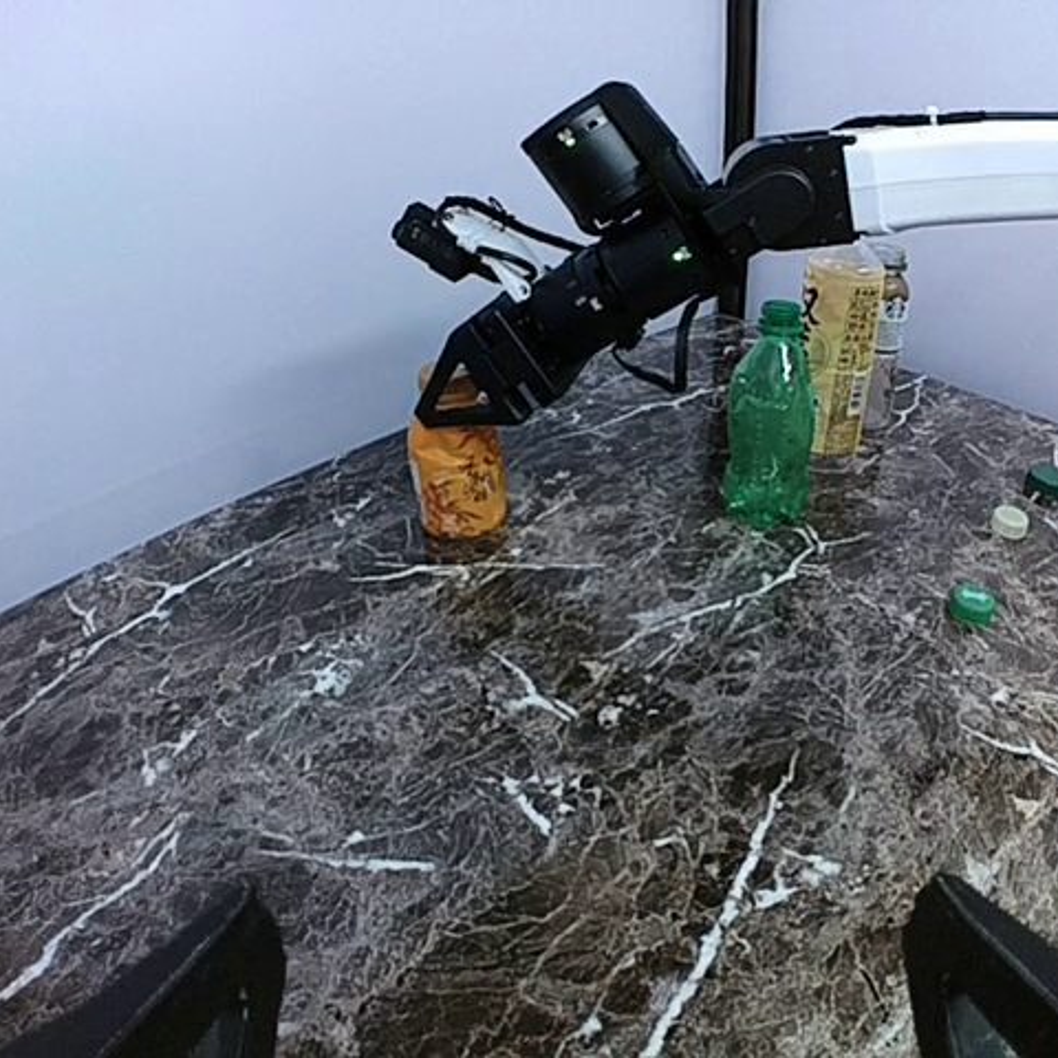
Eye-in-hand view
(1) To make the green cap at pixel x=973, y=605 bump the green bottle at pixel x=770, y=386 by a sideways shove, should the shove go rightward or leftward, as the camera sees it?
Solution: Leftward
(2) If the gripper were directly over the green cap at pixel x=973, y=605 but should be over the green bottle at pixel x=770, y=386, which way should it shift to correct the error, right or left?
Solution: Left
